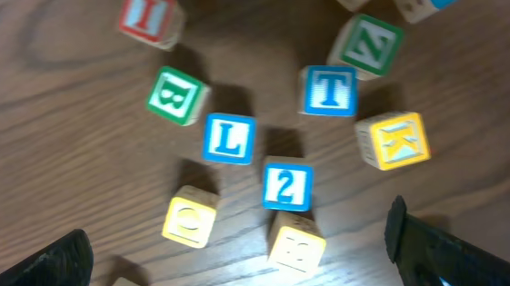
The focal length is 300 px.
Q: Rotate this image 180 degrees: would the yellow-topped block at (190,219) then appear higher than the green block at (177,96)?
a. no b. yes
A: b
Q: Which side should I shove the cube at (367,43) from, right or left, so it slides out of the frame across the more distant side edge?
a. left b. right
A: b
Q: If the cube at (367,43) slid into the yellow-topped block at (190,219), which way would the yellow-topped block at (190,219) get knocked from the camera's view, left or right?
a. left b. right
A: a
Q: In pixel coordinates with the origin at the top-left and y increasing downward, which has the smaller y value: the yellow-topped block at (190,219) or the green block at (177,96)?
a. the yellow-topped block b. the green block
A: b
